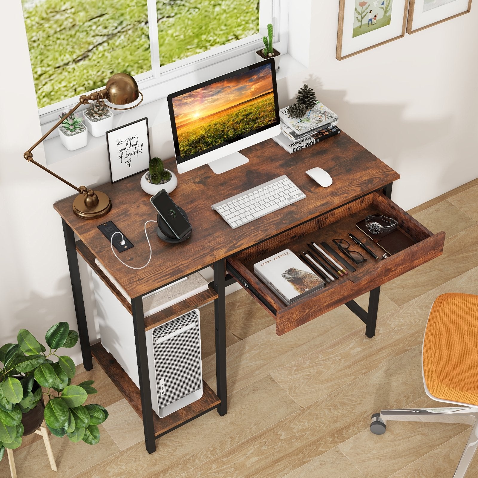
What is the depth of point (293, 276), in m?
2.264
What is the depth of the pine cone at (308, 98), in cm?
262.1
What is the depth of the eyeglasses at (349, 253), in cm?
239.6
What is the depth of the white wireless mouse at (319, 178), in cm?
241.8
